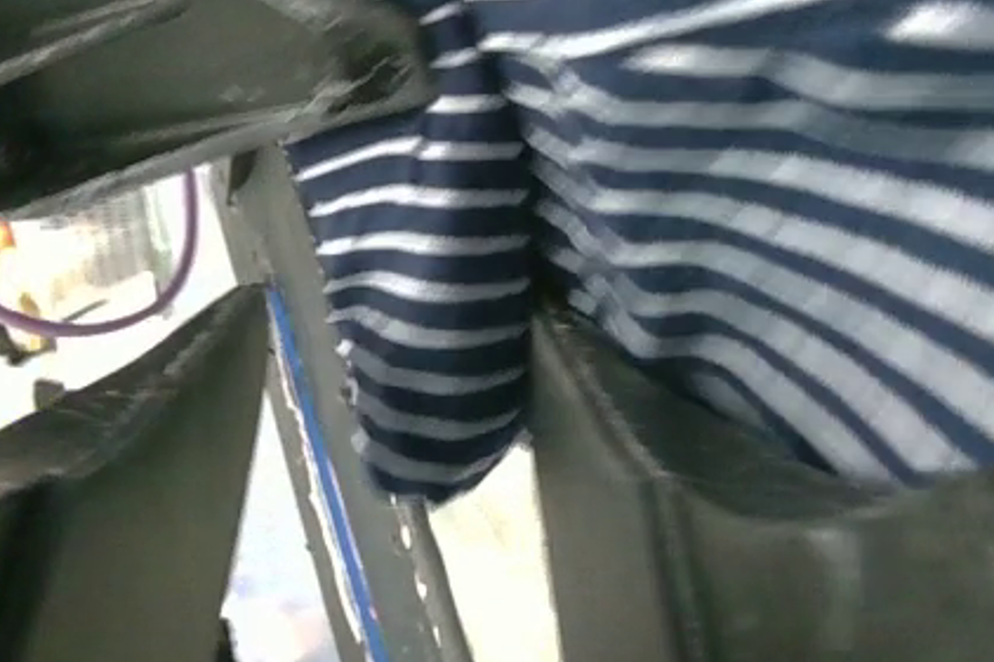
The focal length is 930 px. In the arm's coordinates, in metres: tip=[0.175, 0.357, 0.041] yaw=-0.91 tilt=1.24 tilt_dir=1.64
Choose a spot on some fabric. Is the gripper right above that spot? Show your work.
Fabric: at (797, 55)
Going straight down, the gripper lands at: (393, 307)
Gap right in the image ~ 0.066 m
Gap up in the image ~ 0.050 m
Image right, in the arm's axes = (cos(yaw), sin(yaw)) = (cos(-0.91), sin(-0.91)) = (0.614, -0.790)
Image up, in the arm's axes = (-sin(yaw), cos(yaw)) = (0.790, 0.614)
Move = gap right * image right + gap up * image up = 0.066 * (0.614, -0.790) + 0.050 * (0.790, 0.614) = (0.080, -0.021) m
Goal = tip + move = (0.175, 0.357) + (0.080, -0.021) = (0.255, 0.336) m
Length of the move = sqrt(0.080**2 + (-0.021)**2) = 0.083 m
Lined up (within 0.02 m)? 0.083 >= 0.02, so no
